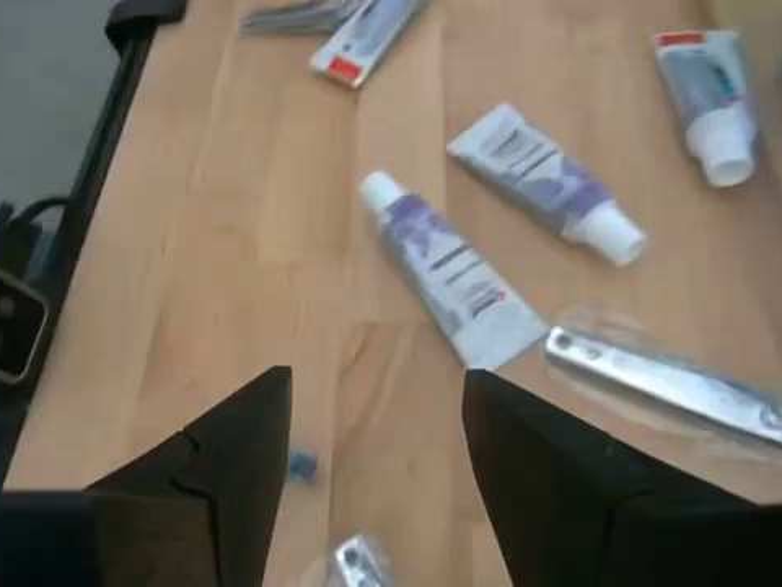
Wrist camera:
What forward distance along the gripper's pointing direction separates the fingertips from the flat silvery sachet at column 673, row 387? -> About 6.6 centimetres
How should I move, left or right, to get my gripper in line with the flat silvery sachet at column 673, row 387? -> Right
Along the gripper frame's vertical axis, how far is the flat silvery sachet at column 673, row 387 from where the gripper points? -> Down by 3.8 centimetres
